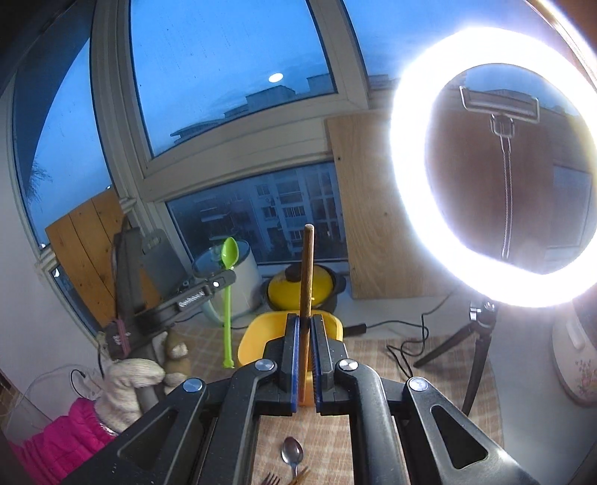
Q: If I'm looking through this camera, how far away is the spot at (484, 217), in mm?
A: Around 370 mm.
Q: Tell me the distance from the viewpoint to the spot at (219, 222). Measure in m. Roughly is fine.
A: 0.70 m from the camera.
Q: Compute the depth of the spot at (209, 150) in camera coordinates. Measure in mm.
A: About 499 mm from the camera.
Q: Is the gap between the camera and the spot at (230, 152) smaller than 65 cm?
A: Yes
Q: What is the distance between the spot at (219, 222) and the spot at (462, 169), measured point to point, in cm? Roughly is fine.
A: Estimated: 68 cm.
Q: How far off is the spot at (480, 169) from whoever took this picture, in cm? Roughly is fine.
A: I'd say 33 cm.
